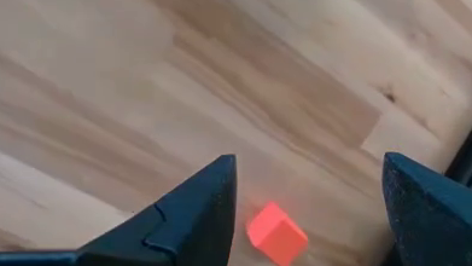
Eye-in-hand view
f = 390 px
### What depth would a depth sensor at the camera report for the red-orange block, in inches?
11 inches

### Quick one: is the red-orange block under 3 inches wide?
Yes

